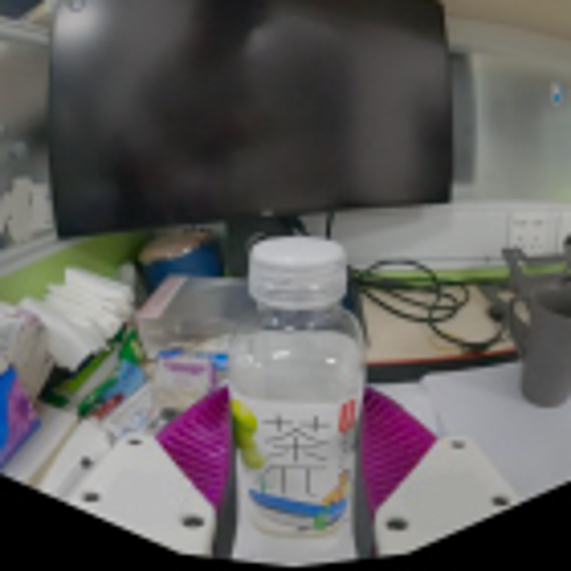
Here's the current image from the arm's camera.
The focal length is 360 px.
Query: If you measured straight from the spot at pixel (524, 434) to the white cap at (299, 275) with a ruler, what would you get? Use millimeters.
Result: It comes to 274mm.
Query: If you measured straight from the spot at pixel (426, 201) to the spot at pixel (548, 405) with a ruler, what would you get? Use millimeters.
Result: It comes to 328mm.
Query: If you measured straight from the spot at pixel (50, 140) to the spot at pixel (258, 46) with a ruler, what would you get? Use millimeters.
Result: It comes to 284mm.
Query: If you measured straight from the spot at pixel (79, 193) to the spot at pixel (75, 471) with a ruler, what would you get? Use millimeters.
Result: It comes to 318mm.
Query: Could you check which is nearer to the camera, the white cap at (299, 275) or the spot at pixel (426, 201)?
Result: The white cap at (299, 275) is closer.
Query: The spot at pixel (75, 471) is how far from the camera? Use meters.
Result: Depth: 0.221m.
